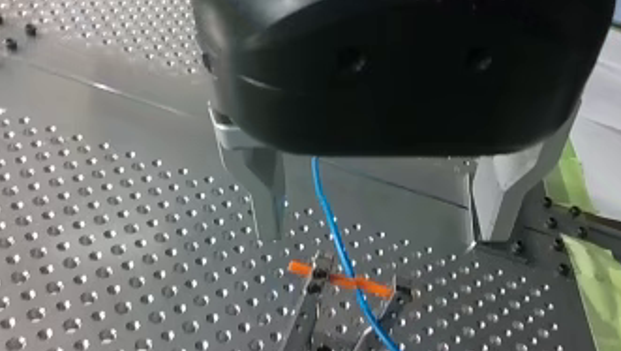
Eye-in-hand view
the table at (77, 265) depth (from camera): 0.351 m
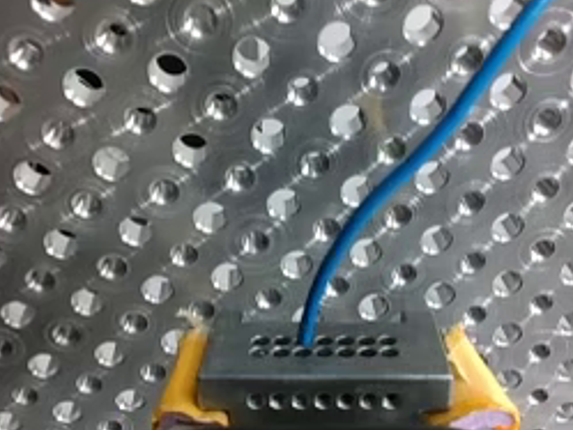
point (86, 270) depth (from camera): 0.196 m
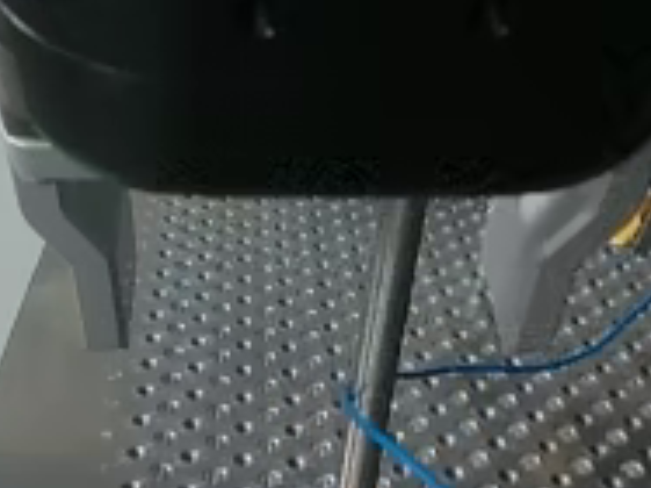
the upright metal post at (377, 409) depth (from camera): 0.293 m
